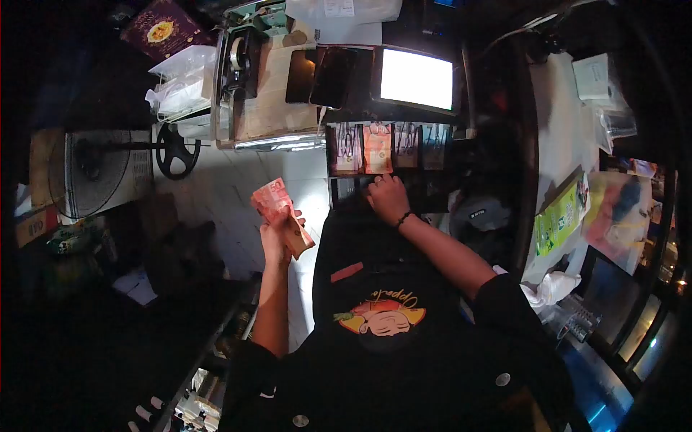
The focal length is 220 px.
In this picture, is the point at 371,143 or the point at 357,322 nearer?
the point at 357,322

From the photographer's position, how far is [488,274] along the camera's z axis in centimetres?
31.4

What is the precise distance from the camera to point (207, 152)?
112.7cm

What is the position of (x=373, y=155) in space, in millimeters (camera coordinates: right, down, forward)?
(47, -144, 523)

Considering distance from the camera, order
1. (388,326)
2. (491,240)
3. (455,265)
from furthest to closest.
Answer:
(491,240) → (455,265) → (388,326)

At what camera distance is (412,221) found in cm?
43.5

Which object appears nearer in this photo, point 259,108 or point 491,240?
point 259,108

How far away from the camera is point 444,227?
0.78 m

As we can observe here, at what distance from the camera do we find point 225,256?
129.6 centimetres

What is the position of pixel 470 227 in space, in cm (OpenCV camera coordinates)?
(43.3, 4.4, 74.6)

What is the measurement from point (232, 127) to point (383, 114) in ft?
1.32

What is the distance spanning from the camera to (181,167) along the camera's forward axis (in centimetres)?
111.1

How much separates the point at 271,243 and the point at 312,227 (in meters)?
0.87

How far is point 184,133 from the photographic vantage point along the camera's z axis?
0.78m

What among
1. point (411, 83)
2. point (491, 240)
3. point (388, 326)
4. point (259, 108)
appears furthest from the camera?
point (491, 240)

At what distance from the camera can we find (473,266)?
0.33m

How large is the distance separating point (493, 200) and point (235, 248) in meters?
1.45

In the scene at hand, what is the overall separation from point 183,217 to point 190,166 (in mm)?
369

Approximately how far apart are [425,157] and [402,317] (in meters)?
0.41

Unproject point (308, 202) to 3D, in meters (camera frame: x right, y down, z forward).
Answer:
(-0.257, -0.073, 1.236)

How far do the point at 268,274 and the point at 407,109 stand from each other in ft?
1.46

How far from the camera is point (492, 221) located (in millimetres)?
693

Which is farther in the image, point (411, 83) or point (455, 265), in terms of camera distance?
point (411, 83)
